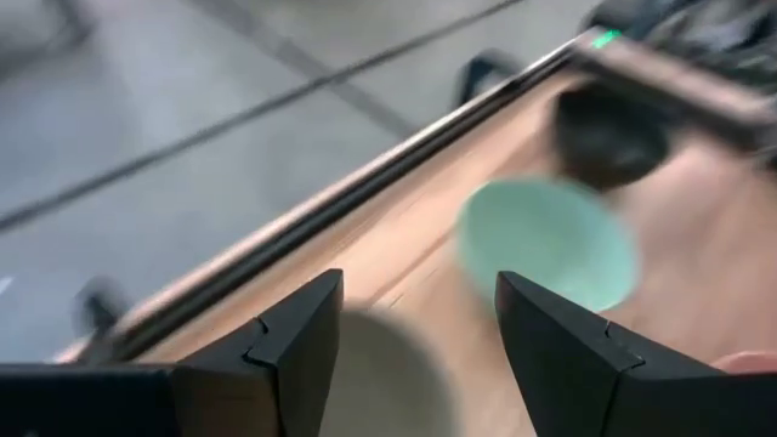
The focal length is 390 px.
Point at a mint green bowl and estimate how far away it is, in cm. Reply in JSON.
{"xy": [538, 228], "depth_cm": 40.0}
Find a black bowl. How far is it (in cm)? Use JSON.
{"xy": [611, 135], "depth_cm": 51.9}
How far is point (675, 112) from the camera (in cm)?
61.8
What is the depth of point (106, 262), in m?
1.351
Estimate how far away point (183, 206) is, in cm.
153.1
